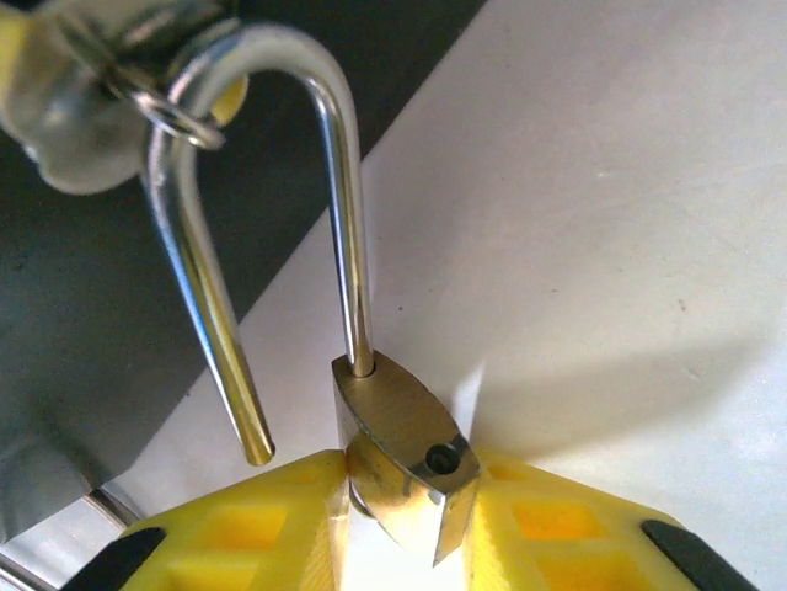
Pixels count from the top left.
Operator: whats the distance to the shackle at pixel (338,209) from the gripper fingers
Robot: Around 5.5 cm to the shackle at pixel (338,209).
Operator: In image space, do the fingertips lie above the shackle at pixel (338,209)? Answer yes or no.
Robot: No.
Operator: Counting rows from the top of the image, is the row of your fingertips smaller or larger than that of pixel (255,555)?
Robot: The row number is smaller for the fingertips.
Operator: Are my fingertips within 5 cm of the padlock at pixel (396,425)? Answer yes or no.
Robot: yes
